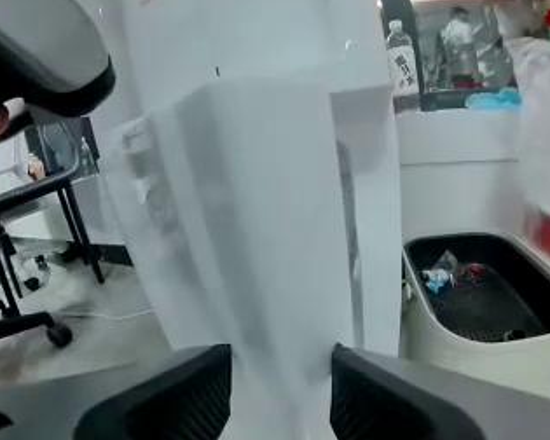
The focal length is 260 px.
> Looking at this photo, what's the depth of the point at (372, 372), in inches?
The camera is 2.9 in from the point at (372, 372).
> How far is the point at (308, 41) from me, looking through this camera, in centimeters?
Around 16.0 cm.
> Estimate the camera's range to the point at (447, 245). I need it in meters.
Its depth is about 0.373 m.
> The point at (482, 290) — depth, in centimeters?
I'd estimate 30.9 cm.
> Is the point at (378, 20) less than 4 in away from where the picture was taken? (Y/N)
N.
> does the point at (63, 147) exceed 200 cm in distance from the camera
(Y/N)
N.
